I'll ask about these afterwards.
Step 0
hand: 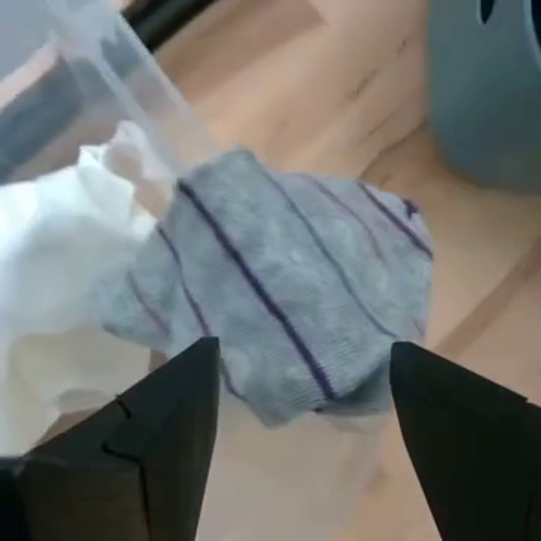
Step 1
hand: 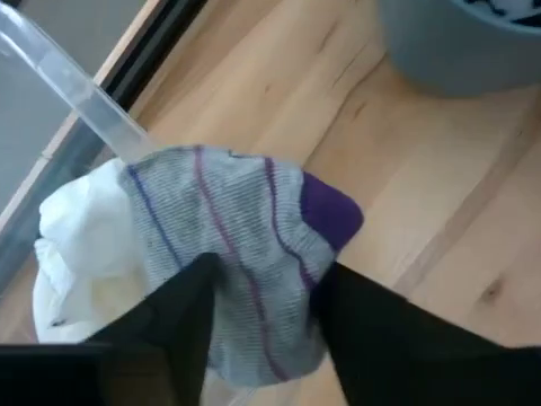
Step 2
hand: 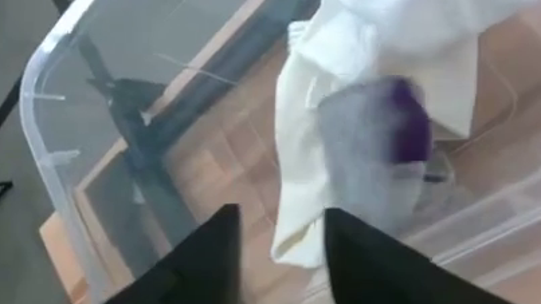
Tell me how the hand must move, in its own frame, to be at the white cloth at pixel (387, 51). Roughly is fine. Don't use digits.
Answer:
Right: six centimetres; up: three centimetres; forward: thirteen centimetres.
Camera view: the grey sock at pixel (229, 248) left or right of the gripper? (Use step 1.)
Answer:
Left.
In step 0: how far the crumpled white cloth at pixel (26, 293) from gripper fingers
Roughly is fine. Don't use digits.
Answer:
Thirteen centimetres.
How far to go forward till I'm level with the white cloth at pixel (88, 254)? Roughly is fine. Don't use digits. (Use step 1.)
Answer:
Eight centimetres.
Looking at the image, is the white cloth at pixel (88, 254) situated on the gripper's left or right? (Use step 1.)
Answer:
Left.
